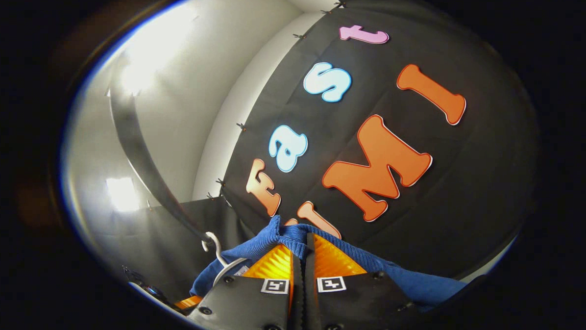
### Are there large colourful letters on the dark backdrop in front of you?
Yes, there are.

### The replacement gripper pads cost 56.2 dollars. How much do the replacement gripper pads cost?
The replacement gripper pads cost 56.2 dollars.

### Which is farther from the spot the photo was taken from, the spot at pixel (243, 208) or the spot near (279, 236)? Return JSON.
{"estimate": "spot at pixel (243, 208)"}

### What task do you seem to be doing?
I seem to be handling a blue piece of fabric or clothing with a hanger.

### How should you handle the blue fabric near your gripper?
Grip it gently and avoid snagging it.

